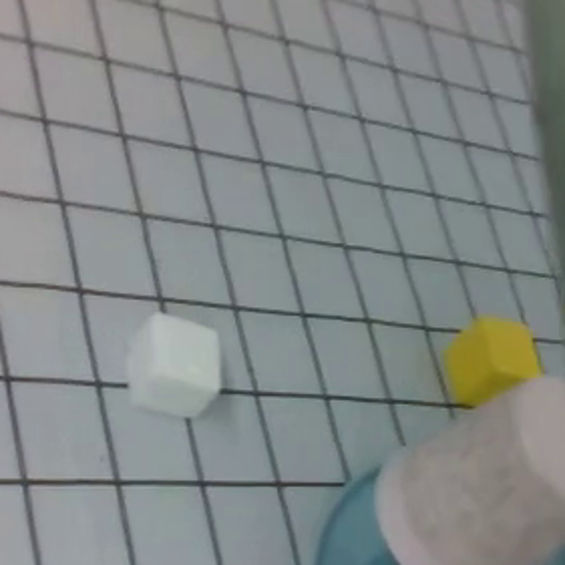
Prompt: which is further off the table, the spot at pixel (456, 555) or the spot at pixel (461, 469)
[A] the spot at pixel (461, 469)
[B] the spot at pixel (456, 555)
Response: [A] the spot at pixel (461, 469)

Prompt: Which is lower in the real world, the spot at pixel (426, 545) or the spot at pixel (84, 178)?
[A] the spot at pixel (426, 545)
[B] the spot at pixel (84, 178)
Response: [B] the spot at pixel (84, 178)

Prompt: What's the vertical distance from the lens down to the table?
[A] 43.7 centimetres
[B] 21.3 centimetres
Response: [A] 43.7 centimetres

